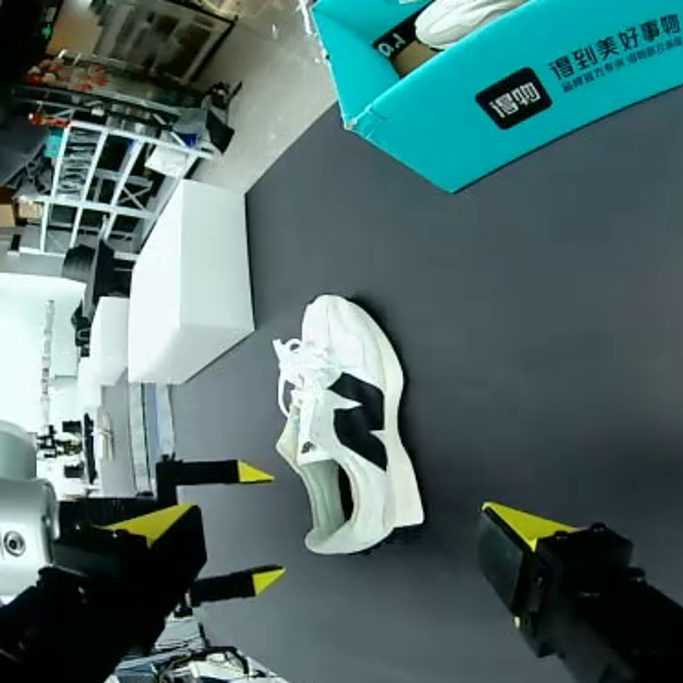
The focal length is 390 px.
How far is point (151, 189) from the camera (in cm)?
372.1
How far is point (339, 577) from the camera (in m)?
0.475
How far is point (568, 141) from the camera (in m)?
0.273
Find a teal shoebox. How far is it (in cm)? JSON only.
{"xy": [531, 83], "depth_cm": 21.6}
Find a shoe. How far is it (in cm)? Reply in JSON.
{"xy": [345, 376], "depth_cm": 40.1}
